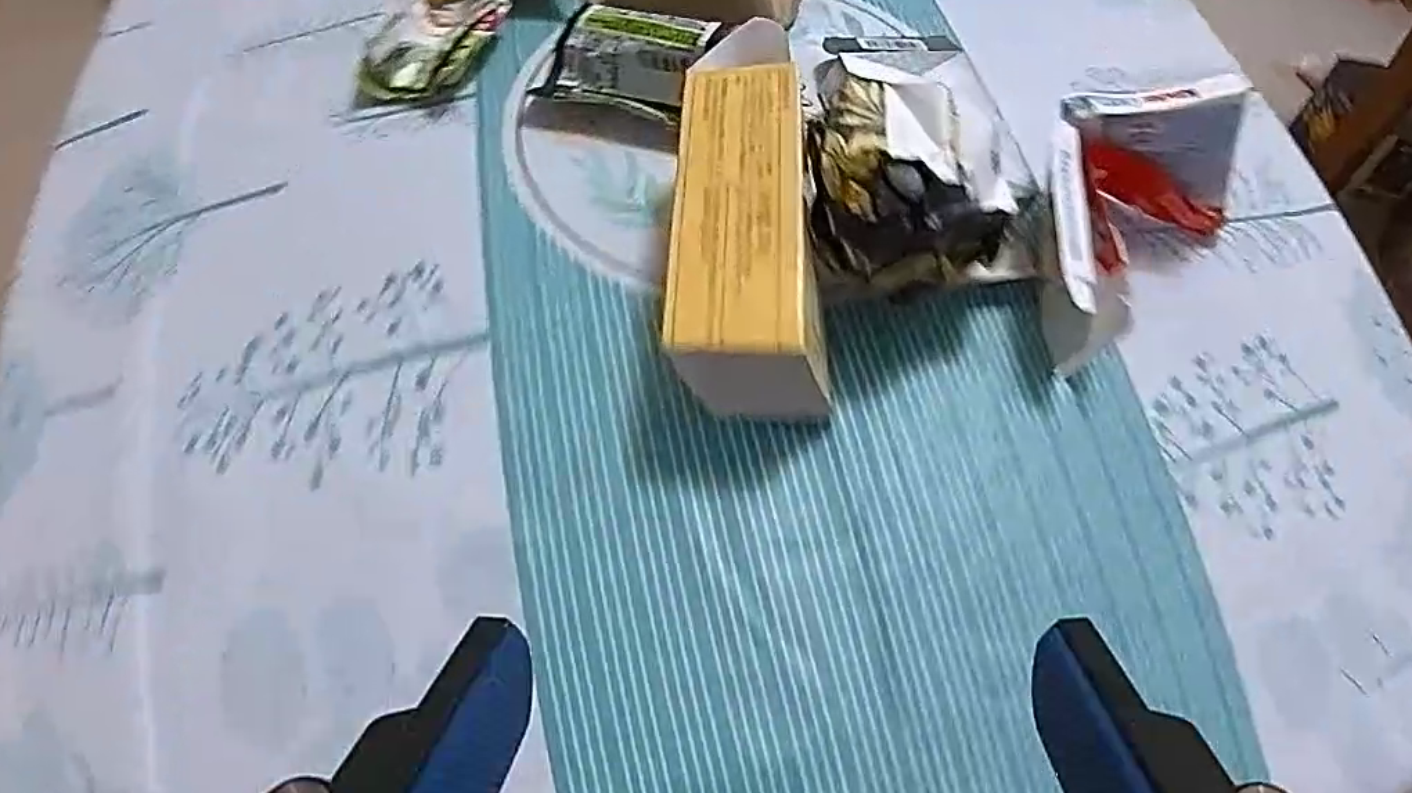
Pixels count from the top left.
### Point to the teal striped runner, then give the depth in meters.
(804, 587), 0.26 metres

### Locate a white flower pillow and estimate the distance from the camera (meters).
white flower pillow not found

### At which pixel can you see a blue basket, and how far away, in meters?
not visible

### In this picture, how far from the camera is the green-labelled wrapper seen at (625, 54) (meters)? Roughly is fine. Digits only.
0.32

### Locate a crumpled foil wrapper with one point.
(915, 179)

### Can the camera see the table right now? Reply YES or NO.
YES

